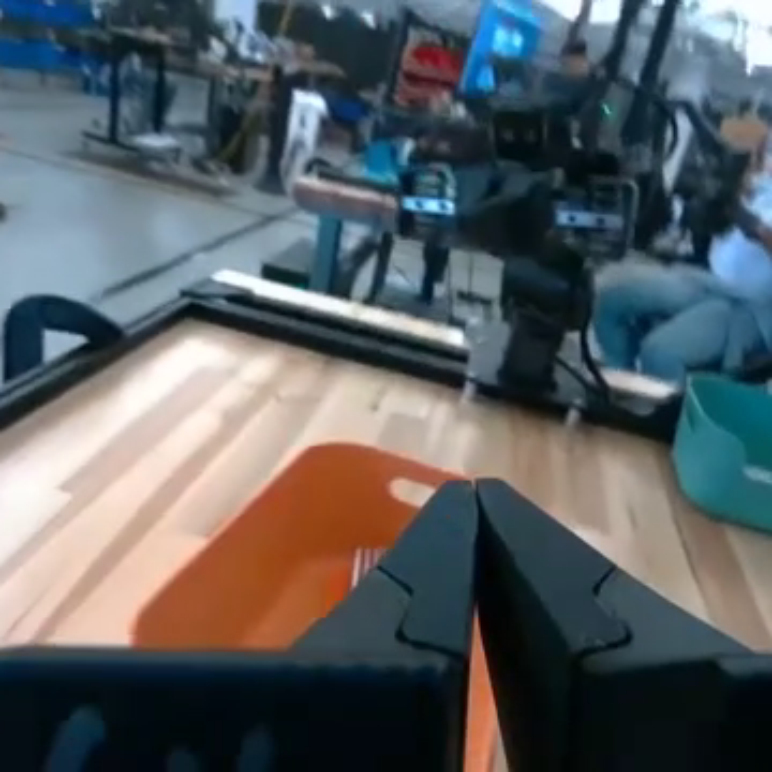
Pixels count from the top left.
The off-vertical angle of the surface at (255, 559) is 9°.
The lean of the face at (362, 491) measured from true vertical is 12°.
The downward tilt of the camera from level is 25°.
